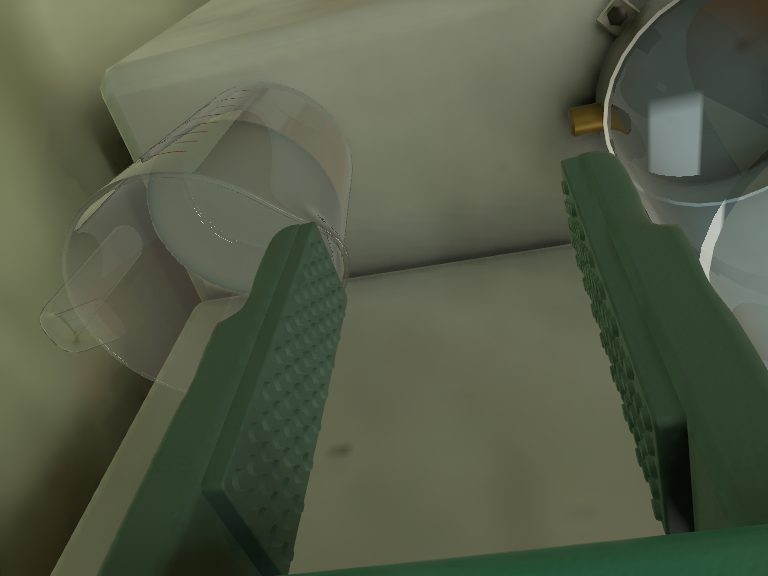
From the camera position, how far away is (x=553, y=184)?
1.275 ft

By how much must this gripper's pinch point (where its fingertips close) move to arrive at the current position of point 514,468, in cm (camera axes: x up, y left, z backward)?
(-9.4, -4.2, -12.5)

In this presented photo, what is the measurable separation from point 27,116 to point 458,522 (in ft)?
1.154

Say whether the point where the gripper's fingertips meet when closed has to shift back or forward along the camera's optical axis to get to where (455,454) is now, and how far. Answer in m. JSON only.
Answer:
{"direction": "forward", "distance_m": 0.139}

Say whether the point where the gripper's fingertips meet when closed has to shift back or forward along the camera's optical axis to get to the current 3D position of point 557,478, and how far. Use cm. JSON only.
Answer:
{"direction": "forward", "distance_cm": 11.6}

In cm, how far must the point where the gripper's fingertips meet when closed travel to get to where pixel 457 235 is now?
27.2

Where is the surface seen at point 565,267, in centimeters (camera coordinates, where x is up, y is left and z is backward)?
(1.2, -10.9, -38.0)

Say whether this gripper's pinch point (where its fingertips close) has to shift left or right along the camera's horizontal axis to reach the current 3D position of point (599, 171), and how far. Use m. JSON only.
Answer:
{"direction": "right", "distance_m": 0.025}

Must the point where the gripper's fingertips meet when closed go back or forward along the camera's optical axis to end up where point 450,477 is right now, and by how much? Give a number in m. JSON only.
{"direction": "forward", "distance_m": 0.129}

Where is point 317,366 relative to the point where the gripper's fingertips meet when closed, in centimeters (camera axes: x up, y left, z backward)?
(-3.2, 2.7, 2.4)

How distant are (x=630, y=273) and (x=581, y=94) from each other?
29.8 cm

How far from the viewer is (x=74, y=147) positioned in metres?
0.435

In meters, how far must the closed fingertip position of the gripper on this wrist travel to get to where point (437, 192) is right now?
0.257

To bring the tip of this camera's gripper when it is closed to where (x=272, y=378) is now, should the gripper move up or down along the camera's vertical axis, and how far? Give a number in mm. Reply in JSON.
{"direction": "down", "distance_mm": 31}

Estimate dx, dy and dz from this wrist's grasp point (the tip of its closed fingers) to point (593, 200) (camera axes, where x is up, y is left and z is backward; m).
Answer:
(-0.002, -0.022, 0.036)

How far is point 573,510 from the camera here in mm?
247

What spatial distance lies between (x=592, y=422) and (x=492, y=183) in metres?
0.168

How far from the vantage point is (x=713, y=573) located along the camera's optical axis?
0.041 meters

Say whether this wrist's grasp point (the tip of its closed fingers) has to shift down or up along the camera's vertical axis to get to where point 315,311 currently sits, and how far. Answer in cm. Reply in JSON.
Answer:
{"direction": "down", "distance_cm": 2.1}

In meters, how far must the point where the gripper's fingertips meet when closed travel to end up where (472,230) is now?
0.271
